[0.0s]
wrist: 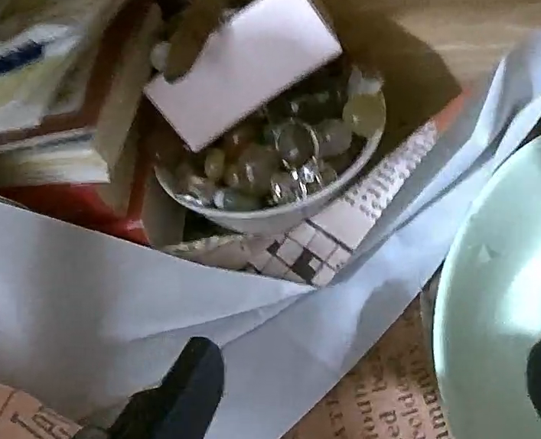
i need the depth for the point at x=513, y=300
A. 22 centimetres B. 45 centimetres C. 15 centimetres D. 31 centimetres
C

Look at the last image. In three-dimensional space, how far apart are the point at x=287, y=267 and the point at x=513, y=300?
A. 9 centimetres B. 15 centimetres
A

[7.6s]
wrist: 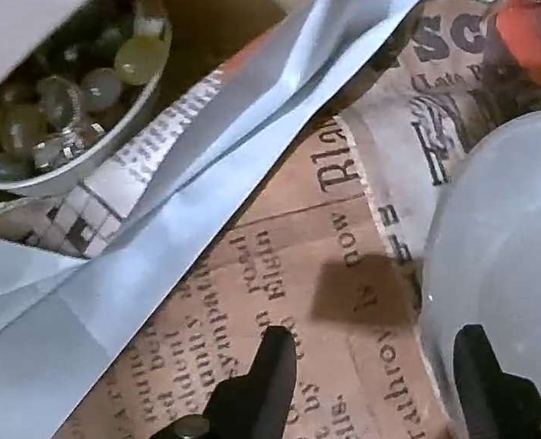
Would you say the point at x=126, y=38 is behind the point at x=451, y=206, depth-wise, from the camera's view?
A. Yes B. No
A

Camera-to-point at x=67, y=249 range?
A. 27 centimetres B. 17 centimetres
B

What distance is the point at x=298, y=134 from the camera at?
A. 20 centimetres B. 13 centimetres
A

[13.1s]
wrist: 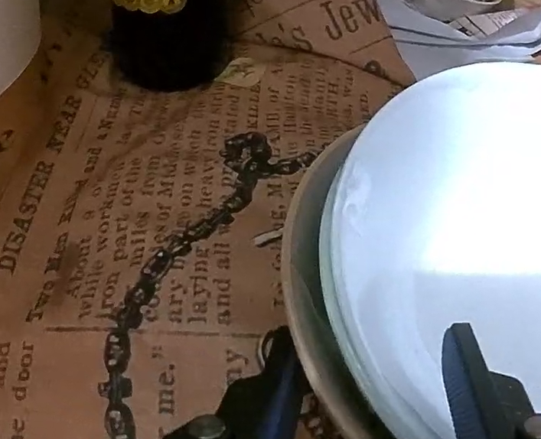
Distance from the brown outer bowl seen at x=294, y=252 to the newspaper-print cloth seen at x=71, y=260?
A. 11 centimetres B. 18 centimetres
A

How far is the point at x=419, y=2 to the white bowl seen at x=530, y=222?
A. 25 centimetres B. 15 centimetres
A

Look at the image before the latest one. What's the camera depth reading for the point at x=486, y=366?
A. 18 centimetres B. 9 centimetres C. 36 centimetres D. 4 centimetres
B

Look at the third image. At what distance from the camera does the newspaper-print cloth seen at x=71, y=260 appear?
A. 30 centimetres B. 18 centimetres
B

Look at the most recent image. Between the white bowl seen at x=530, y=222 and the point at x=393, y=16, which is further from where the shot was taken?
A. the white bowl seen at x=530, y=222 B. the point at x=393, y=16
B

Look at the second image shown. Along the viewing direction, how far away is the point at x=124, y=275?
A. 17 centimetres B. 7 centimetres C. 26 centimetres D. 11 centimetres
A

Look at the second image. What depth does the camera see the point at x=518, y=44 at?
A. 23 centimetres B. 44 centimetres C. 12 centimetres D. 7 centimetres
A

